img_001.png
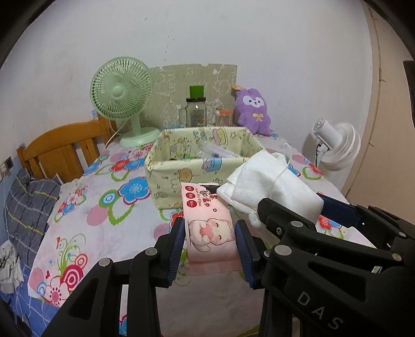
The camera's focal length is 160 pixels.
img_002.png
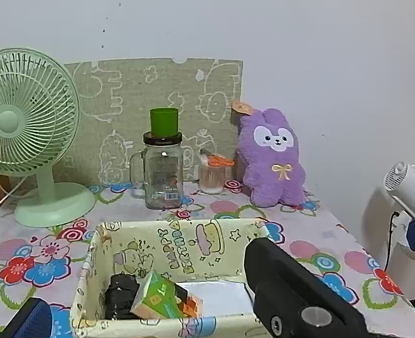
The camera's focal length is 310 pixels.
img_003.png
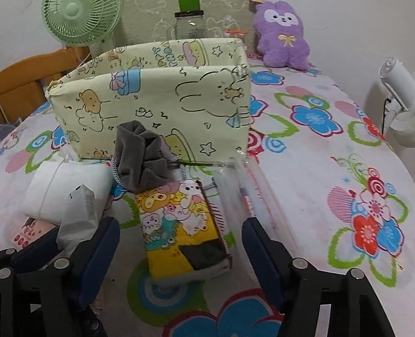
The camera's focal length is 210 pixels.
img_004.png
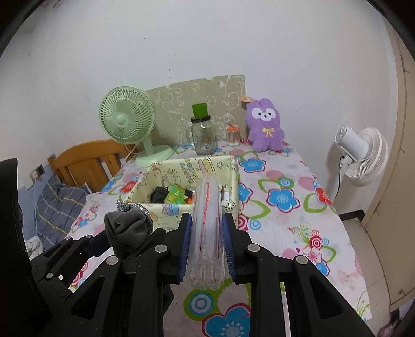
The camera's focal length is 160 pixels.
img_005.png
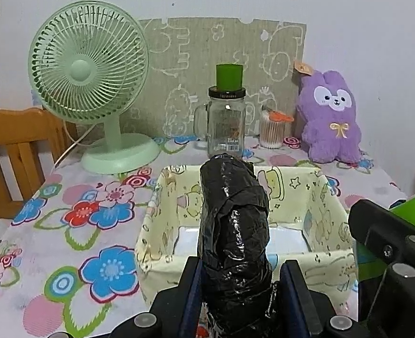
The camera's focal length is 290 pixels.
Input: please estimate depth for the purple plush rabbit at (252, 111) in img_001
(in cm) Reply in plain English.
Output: Along the camera's viewing axis, the purple plush rabbit at (252, 111) in img_001 is 55.9 cm out.
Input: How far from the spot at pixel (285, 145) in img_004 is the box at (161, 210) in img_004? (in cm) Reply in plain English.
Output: The estimated distance from the spot at pixel (285, 145) in img_004 to the box at (161, 210) in img_004 is 53.3 cm.
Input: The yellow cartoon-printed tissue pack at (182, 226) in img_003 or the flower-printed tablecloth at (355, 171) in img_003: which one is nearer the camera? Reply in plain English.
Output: Out of the yellow cartoon-printed tissue pack at (182, 226) in img_003 and the flower-printed tablecloth at (355, 171) in img_003, closest to the camera is the yellow cartoon-printed tissue pack.
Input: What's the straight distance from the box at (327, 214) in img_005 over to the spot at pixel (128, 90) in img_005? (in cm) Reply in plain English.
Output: The distance from the box at (327, 214) in img_005 to the spot at pixel (128, 90) in img_005 is 36.5 cm.
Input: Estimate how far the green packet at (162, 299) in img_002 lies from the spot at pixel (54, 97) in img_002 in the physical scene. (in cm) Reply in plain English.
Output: Measured in 3D, the distance from the spot at pixel (54, 97) in img_002 to the green packet at (162, 299) in img_002 is 32.3 cm.
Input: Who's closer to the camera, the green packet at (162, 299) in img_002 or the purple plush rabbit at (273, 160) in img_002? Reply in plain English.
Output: The green packet at (162, 299) in img_002 and the purple plush rabbit at (273, 160) in img_002 differ in depth, and the closer of them is the green packet.
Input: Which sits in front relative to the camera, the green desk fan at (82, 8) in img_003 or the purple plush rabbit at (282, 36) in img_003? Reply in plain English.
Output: Out of the green desk fan at (82, 8) in img_003 and the purple plush rabbit at (282, 36) in img_003, closest to the camera is the green desk fan.
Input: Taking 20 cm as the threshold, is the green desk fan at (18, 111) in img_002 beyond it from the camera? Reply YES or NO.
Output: YES
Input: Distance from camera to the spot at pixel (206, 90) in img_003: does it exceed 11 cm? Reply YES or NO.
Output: YES
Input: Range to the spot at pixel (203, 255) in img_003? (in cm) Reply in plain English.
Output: The spot at pixel (203, 255) in img_003 sits 12.0 cm from the camera.
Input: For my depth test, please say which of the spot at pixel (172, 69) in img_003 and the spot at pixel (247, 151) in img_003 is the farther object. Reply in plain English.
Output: Between the spot at pixel (172, 69) in img_003 and the spot at pixel (247, 151) in img_003, the one lying at greater depth is the spot at pixel (247, 151) in img_003.
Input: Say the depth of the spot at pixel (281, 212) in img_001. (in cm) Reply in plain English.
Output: The spot at pixel (281, 212) in img_001 appears at a camera distance of 9.4 cm.
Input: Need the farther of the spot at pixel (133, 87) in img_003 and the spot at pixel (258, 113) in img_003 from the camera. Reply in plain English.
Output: Comparing the spot at pixel (258, 113) in img_003 and the spot at pixel (133, 87) in img_003, the more distant object is the spot at pixel (258, 113) in img_003.
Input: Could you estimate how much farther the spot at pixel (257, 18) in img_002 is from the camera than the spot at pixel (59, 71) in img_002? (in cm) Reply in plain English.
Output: The depth offset of the spot at pixel (257, 18) in img_002 relative to the spot at pixel (59, 71) in img_002 is 22.4 cm.
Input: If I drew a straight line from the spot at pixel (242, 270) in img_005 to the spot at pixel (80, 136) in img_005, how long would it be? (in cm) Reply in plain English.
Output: The actual distance between the spot at pixel (242, 270) in img_005 and the spot at pixel (80, 136) in img_005 is close to 71.2 cm.
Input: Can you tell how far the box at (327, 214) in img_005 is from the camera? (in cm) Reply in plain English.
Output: The distance between the lens and the box at (327, 214) in img_005 is 29.5 cm.
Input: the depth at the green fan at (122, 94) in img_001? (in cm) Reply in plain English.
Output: From where the picture was taken, the green fan at (122, 94) in img_001 is about 36.9 cm away.
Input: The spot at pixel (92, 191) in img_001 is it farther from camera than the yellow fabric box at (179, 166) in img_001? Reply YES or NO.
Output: YES
